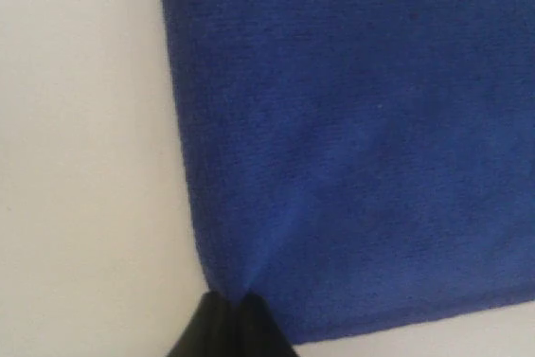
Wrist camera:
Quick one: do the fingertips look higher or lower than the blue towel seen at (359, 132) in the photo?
lower
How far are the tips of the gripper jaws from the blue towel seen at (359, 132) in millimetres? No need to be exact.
62mm
